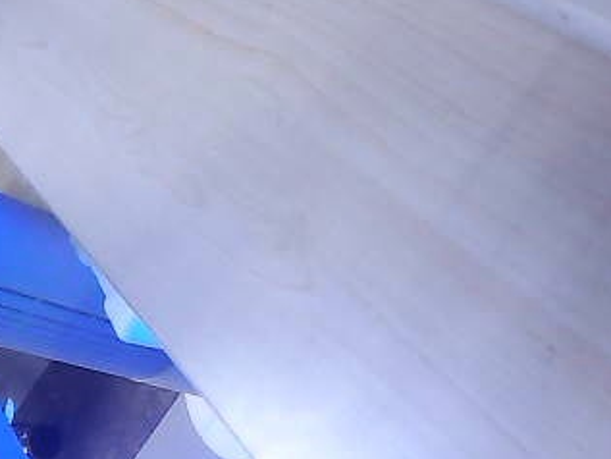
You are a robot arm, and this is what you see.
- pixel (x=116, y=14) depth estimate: 41.5 cm
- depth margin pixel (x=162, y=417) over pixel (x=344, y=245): 110.0 cm
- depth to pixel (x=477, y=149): 26.7 cm
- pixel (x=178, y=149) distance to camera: 35.7 cm
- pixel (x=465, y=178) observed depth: 26.7 cm
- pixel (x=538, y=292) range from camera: 24.0 cm
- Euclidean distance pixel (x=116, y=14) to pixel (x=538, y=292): 26.0 cm
